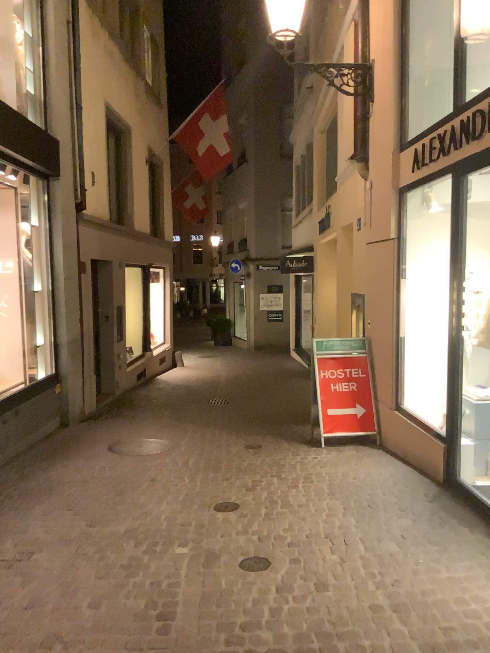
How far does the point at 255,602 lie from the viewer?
2803 millimetres

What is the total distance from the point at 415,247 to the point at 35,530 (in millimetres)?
3650

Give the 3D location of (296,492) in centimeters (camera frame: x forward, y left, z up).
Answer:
(438, -42, -140)

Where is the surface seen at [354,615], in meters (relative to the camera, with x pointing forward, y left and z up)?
(2.67, -0.55, -1.45)

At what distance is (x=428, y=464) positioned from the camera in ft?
14.6

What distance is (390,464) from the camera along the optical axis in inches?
195

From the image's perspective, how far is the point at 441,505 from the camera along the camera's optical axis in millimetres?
3947

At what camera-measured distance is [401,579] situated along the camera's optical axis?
118 inches

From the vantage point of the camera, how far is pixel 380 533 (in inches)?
140

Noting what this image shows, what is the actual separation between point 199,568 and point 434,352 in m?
2.49

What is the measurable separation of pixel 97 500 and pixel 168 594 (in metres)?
1.59

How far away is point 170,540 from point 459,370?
2.44 m

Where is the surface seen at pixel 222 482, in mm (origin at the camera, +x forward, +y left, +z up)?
(4688, 189, -1407)

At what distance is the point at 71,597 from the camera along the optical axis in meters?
2.87

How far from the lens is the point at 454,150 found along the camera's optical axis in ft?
13.3

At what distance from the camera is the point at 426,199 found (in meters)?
4.44
